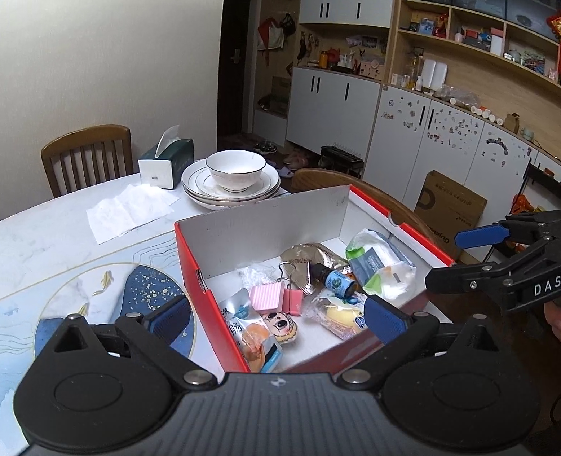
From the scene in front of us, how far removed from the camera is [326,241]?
0.465 meters

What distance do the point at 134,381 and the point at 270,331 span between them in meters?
0.240

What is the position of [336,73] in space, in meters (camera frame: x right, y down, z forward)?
(0.476, -1.308, 1.986)

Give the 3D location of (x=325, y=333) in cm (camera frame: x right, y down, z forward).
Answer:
(5.5, 13.0, 31.2)

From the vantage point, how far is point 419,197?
1636 mm

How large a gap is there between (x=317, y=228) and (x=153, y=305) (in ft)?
0.905

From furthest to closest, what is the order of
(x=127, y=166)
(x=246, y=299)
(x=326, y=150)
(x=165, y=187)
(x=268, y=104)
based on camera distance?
(x=268, y=104)
(x=326, y=150)
(x=127, y=166)
(x=165, y=187)
(x=246, y=299)

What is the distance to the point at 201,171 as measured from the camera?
1.872ft

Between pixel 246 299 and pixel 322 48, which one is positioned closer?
pixel 246 299

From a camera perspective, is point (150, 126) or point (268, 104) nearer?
point (150, 126)

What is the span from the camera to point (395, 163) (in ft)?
6.064

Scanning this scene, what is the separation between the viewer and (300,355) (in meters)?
0.283

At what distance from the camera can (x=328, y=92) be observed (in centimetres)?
211.2

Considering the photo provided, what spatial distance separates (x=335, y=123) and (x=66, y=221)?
2151 mm

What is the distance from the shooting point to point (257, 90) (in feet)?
9.531

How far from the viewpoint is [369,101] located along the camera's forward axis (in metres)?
1.852

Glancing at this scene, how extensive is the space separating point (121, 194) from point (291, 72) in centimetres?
247.3

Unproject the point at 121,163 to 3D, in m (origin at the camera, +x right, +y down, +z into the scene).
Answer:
(-0.730, -0.297, 1.063)

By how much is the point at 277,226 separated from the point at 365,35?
95.36 inches

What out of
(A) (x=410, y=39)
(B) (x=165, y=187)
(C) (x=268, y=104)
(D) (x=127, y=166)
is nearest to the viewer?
(B) (x=165, y=187)

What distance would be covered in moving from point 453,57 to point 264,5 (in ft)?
7.002

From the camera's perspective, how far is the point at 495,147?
1.225m

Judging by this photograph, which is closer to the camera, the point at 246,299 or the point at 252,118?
the point at 246,299
